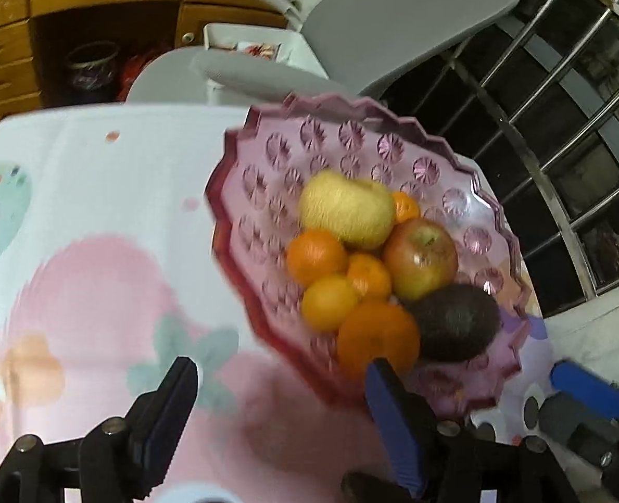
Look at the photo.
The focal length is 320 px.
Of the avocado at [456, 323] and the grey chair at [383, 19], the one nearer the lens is the avocado.
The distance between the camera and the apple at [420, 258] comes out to 223 mm.
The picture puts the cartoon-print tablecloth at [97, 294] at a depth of 180 mm.
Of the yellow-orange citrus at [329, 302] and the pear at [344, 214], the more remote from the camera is the pear.
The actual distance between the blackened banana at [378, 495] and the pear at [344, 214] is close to 189 mm.
